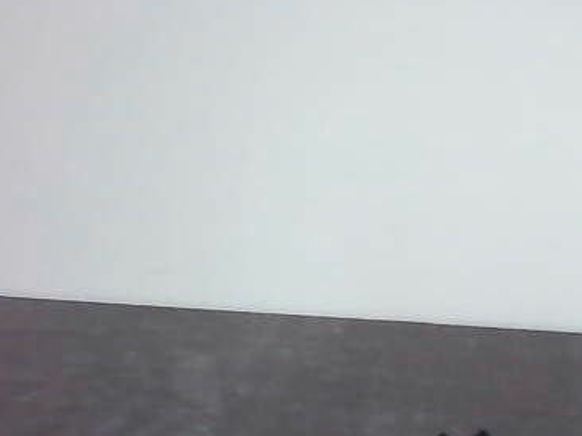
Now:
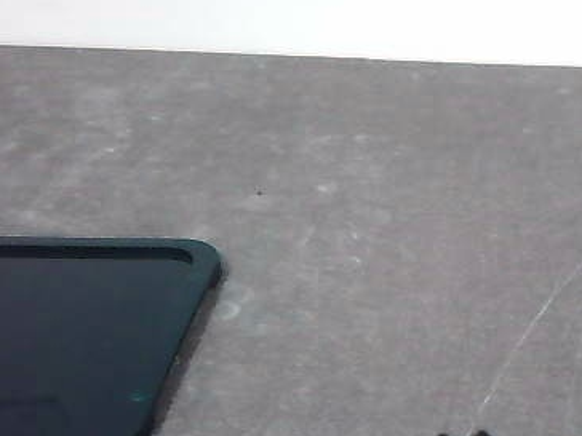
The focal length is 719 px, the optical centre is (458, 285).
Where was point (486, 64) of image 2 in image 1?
[535, 331]
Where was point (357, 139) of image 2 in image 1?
[416, 419]
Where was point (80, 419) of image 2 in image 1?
out of view
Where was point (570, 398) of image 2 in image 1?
out of view
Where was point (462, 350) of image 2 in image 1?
out of view
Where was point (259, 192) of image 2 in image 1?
out of view
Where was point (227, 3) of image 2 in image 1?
[312, 277]
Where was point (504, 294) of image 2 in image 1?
out of view
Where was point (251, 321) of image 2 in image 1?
out of view
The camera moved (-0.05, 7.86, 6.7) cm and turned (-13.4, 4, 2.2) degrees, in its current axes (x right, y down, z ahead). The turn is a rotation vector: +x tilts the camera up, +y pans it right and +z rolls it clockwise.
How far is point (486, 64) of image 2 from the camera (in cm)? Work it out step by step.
In image 1: (535, 331)
Lens distortion: small
With the camera's turn undone = (535, 331) rotated by (13.4, -4, -2.2) degrees = (483, 160)
Disparity in y = 160 - 64 = 96 px
Pixels from centre = 160 - 285 = -125 px
Depth = (focal length * move down - pixels from centre * move ahead) / disparity = (719 * 7.86 - (-125) * 6.7) / 96 = (5651.34 - (-837.5)) / 96 = 6488.84 / 96 = 67.6 cm
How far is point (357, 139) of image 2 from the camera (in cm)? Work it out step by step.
In image 1: (416, 419)
Lens distortion: small
With the camera's turn undone = (416, 419) rotated by (13.4, -4, -2.2) degrees = (368, 252)
Disparity in y = 252 - 139 = 113 px
Pixels from centre = 252 - 285 = -33 px
Depth = (focal length * move down - pixels from centre * move ahead) / disparity = (719 * 7.86 - (-33) * 6.7) / 113 = (5651.34 - (-221.1)) / 113 = 5872.44 / 113 = 52.0 cm
